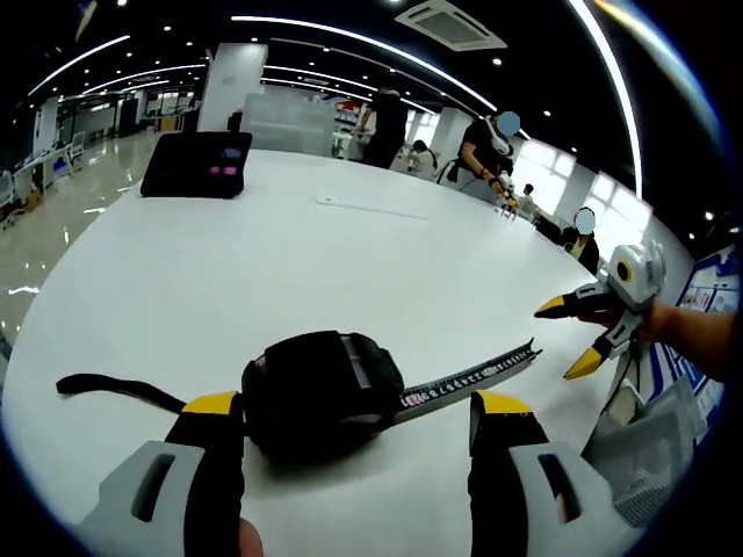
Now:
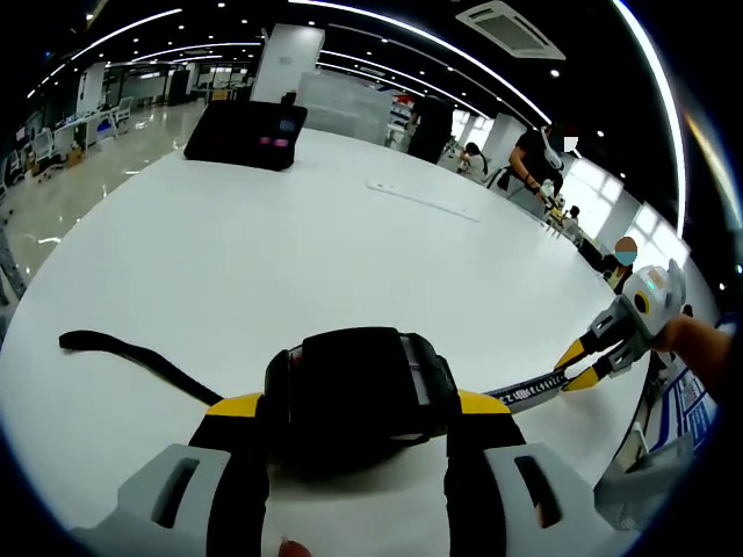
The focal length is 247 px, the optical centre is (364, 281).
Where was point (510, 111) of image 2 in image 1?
[455, 104]
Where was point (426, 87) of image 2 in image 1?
[370, 91]
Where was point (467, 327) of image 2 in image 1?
[425, 321]
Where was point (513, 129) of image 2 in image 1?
[460, 121]
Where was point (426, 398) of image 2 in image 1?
[367, 383]
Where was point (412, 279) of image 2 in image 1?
[366, 284]
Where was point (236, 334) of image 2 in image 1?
[211, 359]
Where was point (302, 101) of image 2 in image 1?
[248, 120]
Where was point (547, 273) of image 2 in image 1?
[504, 256]
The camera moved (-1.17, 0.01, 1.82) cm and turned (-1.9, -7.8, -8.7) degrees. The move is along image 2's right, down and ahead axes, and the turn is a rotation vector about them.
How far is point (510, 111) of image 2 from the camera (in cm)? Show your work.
Same point in image 1: (455, 104)
Lens distortion: too large to triangulate
Estimated depth ≈ 411.3 cm
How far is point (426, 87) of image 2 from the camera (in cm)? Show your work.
Same point in image 1: (370, 91)
Lens distortion: too large to triangulate
Estimated depth ≈ 468.6 cm
